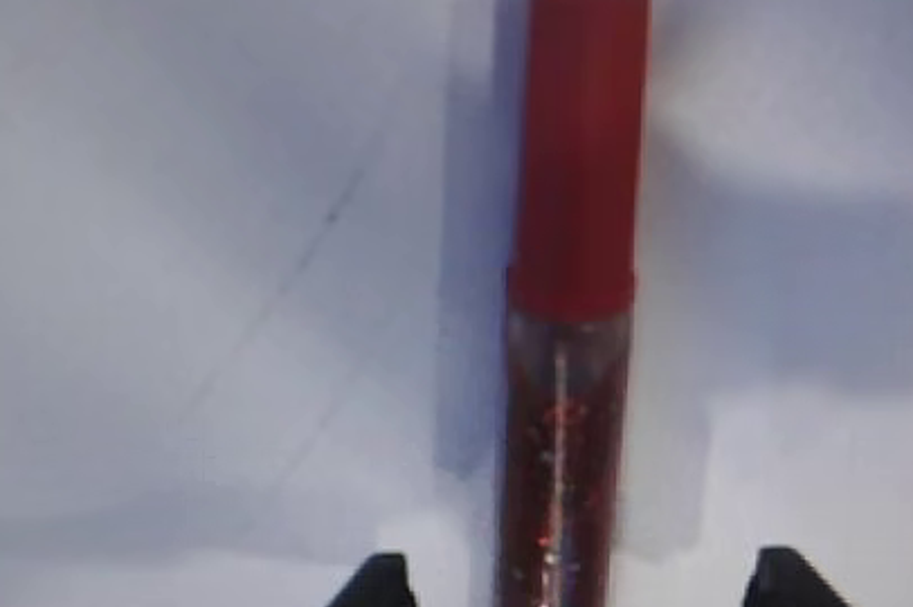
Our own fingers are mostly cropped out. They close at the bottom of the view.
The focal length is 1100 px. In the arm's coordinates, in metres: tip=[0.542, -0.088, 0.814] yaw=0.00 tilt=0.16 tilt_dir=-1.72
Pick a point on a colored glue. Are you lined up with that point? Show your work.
Colored glue: pixel (565, 529)
Spot straight below the gripper: (575, 526)
Gap right in the image ≈ -0.001 m
Gap up in the image ≈ 0.000 m
Image right, in the arm's axes = (cos(yaw), sin(yaw)) = (cos(0.00), sin(0.00)) = (1.000, 0.000)
Image up, in the arm's axes = (-sin(yaw), cos(yaw)) = (0.000, 1.000)
Move = gap right * image right + gap up * image up = -0.001 * (1.000, 0.000) + 0.000 * (0.000, 1.000) = (-0.001, 0.000) m
New position = tip + move = (0.542, -0.088) + (-0.001, 0.000) = (0.541, -0.088) m
Distance to move = sqrt((-0.001)^2 + 0.000^2) = 0.001 m
Lined up (within 0.02 m)? 0.001 < 0.02, so yes
